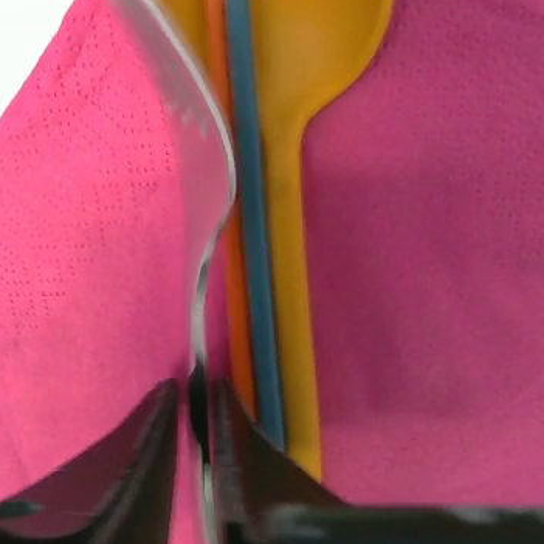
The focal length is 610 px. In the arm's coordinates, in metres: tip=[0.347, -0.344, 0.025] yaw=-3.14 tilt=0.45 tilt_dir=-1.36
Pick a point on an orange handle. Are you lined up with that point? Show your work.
Orange handle: pixel (241, 347)
Where the gripper would land: (198, 391)
Error right in the image: about 0.010 m
Error up in the image: about 0.015 m
Image right, in the arm's axes = (cos(yaw), sin(yaw)) = (cos(-3.14), sin(-3.14)) = (-1.000, -0.002)
Image up, in the arm's axes = (-sin(yaw), cos(yaw)) = (0.002, -1.000)
Move = error right * image right + error up * image up = 0.010 * (-1.000, -0.002) + 0.015 * (0.002, -1.000) = (-0.010, -0.015) m
Target = tip + move = (0.347, -0.344) + (-0.010, -0.015) = (0.337, -0.359) m
Length of the move = sqrt((-0.010)^2 + (-0.015)^2) = 0.018 m
Lined up (within 0.02 m)? 0.018 < 0.02, so yes
